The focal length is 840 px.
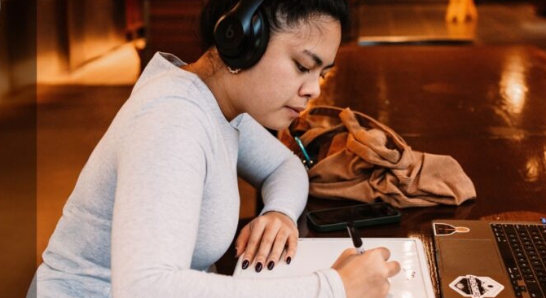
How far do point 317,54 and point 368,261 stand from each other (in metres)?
0.32

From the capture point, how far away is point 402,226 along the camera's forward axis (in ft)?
5.04

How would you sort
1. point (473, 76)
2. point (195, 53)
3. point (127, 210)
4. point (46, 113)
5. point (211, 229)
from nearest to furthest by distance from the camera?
point (127, 210), point (211, 229), point (195, 53), point (473, 76), point (46, 113)

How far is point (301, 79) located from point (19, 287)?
2.23m

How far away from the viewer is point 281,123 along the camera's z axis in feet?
4.29

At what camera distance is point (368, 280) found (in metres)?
1.11

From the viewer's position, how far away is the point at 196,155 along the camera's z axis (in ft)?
3.73

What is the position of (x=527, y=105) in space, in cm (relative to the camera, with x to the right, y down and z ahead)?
(84, -14, 275)

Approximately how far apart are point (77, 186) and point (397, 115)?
1485 millimetres

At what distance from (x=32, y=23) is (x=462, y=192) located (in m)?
6.65

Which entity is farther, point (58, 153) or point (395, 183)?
point (58, 153)

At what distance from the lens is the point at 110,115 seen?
621 cm

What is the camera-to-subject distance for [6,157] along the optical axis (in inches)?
201

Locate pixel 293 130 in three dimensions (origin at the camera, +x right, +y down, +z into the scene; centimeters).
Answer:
(5, -5, 217)

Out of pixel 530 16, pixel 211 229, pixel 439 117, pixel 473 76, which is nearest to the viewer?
pixel 211 229

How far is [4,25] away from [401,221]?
617 centimetres

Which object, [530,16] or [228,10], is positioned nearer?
[228,10]

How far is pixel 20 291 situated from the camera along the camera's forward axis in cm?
314

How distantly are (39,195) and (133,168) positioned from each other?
326cm

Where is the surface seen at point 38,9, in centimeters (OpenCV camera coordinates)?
(-218, -130, 789)

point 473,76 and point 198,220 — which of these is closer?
point 198,220

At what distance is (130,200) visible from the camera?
105 cm

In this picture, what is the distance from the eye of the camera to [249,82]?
129 cm
